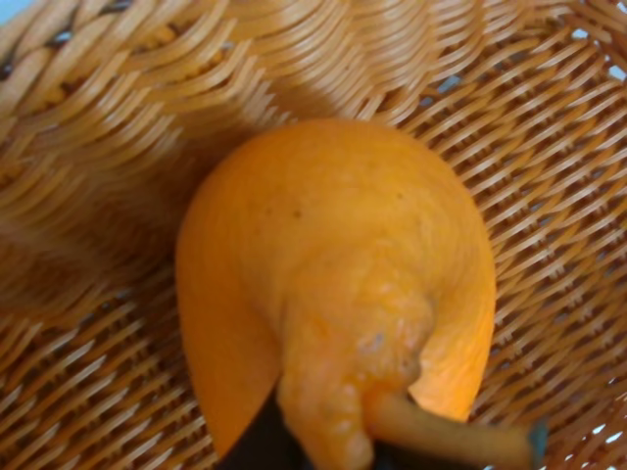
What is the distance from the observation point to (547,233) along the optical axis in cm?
18.3

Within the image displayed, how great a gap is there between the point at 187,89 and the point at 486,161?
99 mm

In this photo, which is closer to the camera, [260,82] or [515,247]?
[260,82]

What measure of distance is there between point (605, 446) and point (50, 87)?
0.590 ft

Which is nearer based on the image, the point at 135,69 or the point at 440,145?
the point at 135,69

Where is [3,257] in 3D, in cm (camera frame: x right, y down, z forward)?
(-7.0, 0.4, 13.2)

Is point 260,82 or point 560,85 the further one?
point 560,85

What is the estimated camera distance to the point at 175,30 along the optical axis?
0.105 metres

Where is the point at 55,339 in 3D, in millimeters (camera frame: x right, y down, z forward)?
(-75, 28, 170)

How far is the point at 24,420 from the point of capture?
17.0 centimetres

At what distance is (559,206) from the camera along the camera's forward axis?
0.183m

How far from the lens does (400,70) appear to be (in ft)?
0.533

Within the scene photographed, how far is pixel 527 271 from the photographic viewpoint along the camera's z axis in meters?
0.182

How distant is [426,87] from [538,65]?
36mm

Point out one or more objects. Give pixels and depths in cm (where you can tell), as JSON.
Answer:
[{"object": "basket weave", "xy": [98, 146], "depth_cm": 11.6}, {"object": "orange", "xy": [334, 264]}]

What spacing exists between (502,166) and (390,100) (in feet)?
0.134

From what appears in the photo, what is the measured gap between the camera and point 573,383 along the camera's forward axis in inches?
7.23

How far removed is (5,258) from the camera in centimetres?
13.3
